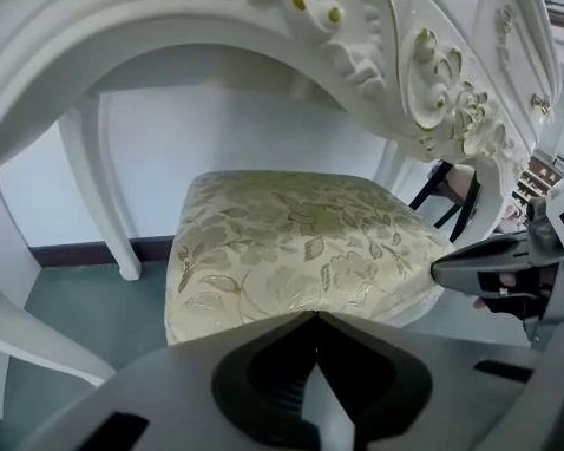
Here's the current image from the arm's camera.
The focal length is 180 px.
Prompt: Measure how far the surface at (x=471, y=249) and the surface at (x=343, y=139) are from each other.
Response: About 20 inches

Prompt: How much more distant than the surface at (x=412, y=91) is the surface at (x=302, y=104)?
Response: About 15 inches

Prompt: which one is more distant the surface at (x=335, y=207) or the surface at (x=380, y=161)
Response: The surface at (x=380, y=161)

